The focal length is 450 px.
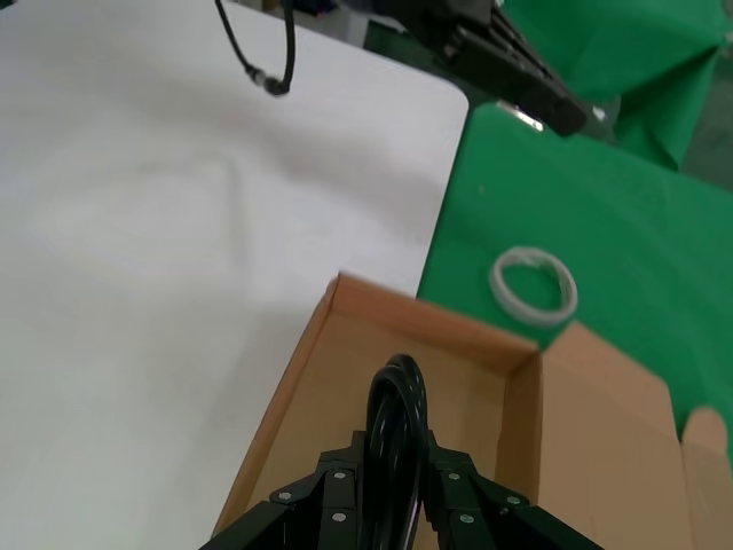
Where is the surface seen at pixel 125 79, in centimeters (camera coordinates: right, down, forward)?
(-28.8, -23.4, 52.4)

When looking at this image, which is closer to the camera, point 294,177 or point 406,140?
point 294,177

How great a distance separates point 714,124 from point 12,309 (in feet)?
9.598

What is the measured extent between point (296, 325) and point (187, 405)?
0.107 m

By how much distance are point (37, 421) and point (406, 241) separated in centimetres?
34.7

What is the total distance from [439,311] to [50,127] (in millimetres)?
436

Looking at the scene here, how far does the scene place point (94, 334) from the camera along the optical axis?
0.349m

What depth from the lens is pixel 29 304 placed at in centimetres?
35.0

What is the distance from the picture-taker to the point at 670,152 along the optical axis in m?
1.171

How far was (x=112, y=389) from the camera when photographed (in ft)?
1.078

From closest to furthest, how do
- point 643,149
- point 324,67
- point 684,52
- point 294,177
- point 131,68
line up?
point 294,177, point 131,68, point 324,67, point 684,52, point 643,149

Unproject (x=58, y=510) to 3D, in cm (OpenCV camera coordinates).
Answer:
(-19.6, 14.7, 28.1)

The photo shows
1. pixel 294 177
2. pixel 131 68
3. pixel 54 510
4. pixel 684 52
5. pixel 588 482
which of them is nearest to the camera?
pixel 54 510

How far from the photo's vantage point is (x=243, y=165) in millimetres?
487

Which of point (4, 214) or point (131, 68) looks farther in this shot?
point (131, 68)

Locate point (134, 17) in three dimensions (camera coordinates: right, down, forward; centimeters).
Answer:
(-31.6, -35.1, 59.8)

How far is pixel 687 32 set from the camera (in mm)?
1047

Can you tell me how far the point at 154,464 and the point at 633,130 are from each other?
1.419 metres

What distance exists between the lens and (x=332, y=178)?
1.662 ft

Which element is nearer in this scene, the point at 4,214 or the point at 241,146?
the point at 4,214

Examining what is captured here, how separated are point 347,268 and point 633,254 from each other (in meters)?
0.364

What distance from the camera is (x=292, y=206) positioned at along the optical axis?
470 millimetres

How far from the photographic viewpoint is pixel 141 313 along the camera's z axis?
14.45 inches
